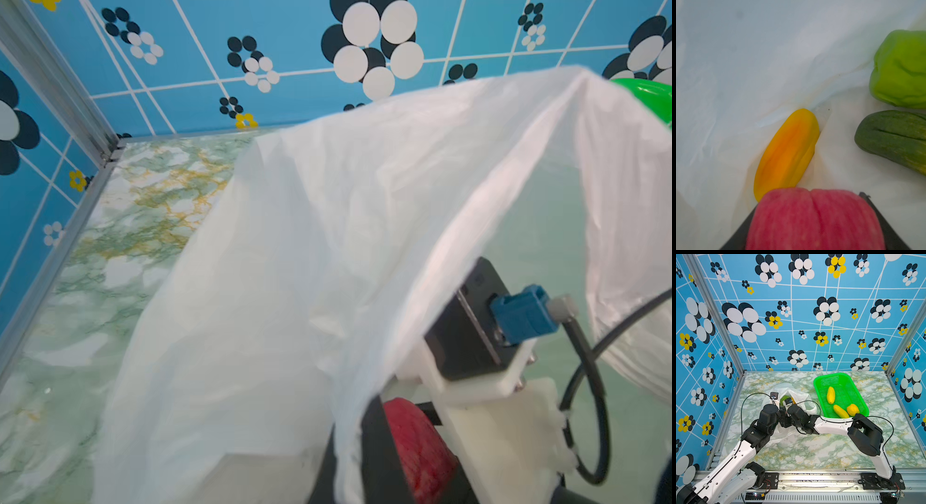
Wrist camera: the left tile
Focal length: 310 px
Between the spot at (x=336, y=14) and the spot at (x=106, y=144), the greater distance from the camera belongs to the spot at (x=106, y=144).
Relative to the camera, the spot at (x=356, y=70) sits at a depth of 48.4 centimetres.
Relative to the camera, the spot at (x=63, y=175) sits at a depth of 49.1 centimetres.
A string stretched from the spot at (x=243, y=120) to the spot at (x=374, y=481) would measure 56.3 centimetres.
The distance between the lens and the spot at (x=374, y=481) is 6.5 centimetres.
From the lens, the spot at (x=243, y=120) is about 53.8 centimetres away.
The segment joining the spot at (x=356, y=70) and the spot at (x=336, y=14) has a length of 8.2 centimetres.
